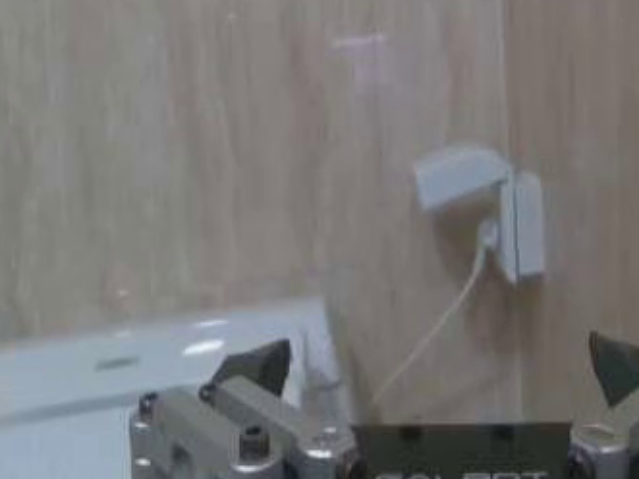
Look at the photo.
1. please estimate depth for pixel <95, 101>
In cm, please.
90.7cm from the camera.
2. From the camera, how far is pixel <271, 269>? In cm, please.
Approximately 90.9cm.
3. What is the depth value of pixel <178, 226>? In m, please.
Pixel <178, 226> sits about 0.913m away.
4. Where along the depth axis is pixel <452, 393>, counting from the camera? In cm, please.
The camera is 88.8cm from pixel <452, 393>.
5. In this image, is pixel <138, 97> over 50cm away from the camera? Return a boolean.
true
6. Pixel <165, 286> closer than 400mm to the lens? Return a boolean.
false
